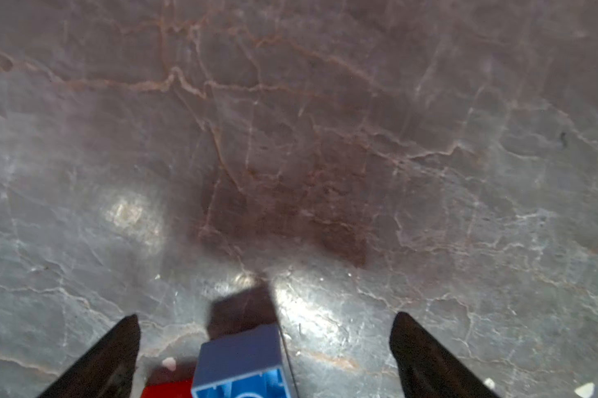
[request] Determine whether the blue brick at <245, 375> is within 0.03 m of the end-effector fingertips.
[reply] yes
